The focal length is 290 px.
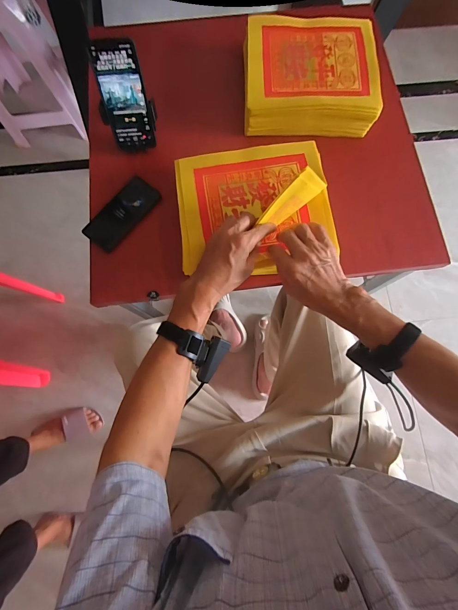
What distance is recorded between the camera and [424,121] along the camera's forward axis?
4.322ft

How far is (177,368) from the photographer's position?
0.375 meters

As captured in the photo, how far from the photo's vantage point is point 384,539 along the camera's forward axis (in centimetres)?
24.0

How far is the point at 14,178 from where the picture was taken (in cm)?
116.6

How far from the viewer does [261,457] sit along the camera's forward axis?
501 mm

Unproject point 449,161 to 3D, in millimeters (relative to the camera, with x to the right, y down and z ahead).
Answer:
(959, -625, 1242)

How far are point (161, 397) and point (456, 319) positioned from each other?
120.9cm

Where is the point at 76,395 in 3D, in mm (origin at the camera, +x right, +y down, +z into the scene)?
(-562, 335, 1055)

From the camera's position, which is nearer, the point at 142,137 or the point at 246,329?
the point at 142,137

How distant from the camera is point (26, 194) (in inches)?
46.31

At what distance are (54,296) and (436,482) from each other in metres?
1.466

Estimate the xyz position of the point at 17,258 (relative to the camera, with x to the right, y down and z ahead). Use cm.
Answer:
(-82.1, -18.0, 111.1)

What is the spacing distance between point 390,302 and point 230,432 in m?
0.890

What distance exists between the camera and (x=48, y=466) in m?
0.978

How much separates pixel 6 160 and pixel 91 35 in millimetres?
862

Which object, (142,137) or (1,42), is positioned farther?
(1,42)

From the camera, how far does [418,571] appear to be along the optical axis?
8.08 inches

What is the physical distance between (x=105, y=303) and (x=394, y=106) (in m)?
0.752

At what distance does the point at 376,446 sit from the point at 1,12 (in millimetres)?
1447

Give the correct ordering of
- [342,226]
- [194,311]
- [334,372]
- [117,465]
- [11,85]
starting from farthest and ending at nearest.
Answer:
[11,85]
[342,226]
[334,372]
[194,311]
[117,465]

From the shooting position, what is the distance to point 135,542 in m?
0.248

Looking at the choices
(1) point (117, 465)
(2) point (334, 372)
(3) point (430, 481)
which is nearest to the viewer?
(1) point (117, 465)

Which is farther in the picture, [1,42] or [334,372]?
[1,42]
